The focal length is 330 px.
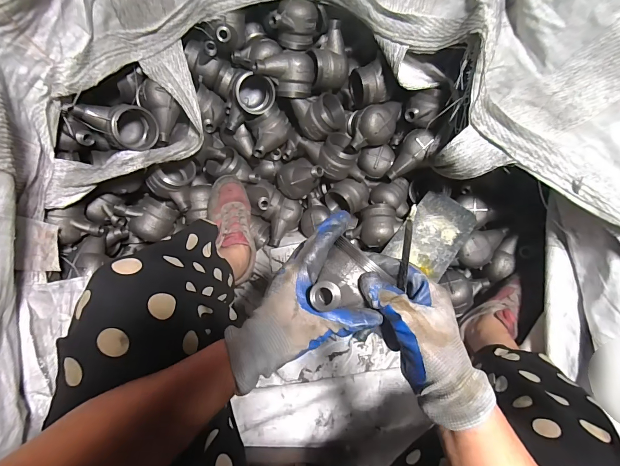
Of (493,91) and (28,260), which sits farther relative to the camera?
(493,91)

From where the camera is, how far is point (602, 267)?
50.3 centimetres

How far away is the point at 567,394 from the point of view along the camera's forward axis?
389 mm

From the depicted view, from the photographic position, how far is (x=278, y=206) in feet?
2.465

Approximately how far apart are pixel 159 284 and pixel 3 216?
9.61 inches

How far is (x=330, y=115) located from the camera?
71.1cm

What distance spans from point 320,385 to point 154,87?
67.0 cm

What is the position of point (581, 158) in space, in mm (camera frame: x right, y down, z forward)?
(392, -107, 469)

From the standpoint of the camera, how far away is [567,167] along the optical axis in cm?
47.9

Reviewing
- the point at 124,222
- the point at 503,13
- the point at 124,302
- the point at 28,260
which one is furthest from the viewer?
the point at 124,222

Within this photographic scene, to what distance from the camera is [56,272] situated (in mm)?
527

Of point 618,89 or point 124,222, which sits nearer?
point 618,89

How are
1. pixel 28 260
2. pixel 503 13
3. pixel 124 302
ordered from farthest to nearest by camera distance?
pixel 503 13 > pixel 28 260 > pixel 124 302

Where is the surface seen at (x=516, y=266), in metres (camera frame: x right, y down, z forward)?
(0.434, 0.071, 0.685)

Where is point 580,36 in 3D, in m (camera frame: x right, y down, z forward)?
(0.403, -0.293, 0.486)

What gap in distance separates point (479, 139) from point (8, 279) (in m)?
0.685

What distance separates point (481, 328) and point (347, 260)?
437 millimetres

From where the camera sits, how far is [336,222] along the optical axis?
1.089ft

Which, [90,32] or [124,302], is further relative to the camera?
[90,32]

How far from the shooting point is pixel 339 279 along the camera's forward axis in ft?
0.997

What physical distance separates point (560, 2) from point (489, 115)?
0.170 m

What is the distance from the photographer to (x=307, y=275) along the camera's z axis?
29.9 cm

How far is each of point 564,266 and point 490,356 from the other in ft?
0.691
